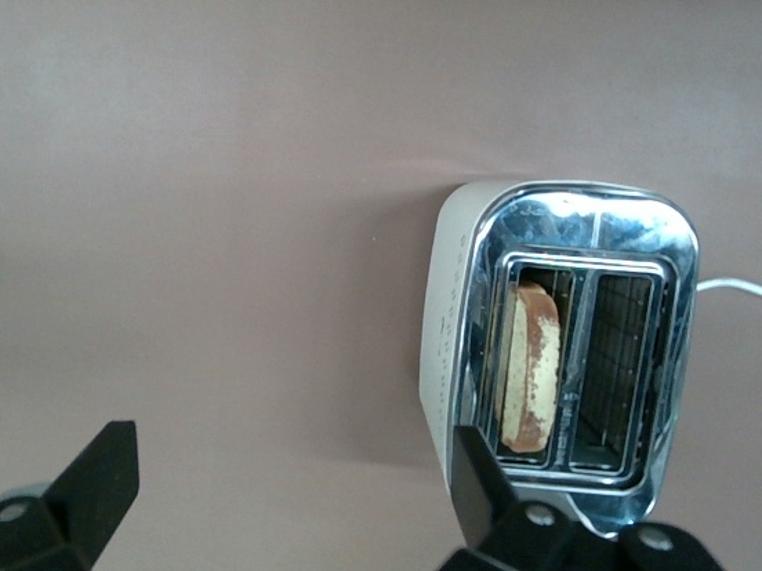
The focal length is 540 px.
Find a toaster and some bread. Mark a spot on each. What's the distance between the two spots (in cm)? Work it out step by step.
Toaster: pixel (609, 250), depth ≈ 34.3 cm
Bread: pixel (529, 399), depth ≈ 31.2 cm
Offset across the image ≈ 10.8 cm
Depth offset = 34.3 - 31.2 = 3.1 cm
Total distance = √(offset across the image² + depth offset²) = √(10.8² + 3.1²) = 11.2 cm
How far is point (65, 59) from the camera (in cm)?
52.0
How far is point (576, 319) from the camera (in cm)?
35.2
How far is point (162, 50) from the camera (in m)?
0.516
